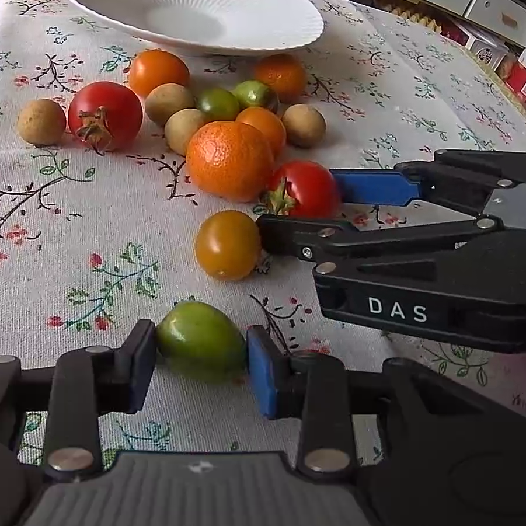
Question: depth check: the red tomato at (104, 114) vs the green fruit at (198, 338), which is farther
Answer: the red tomato

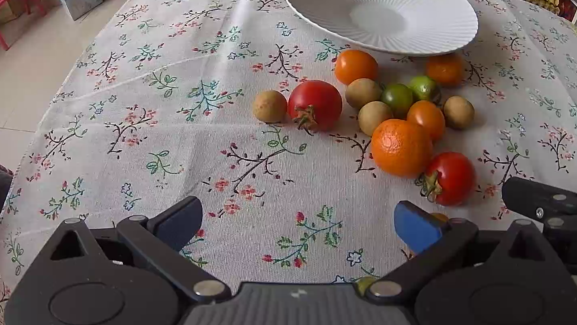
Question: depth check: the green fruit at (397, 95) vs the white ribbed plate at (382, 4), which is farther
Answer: the white ribbed plate

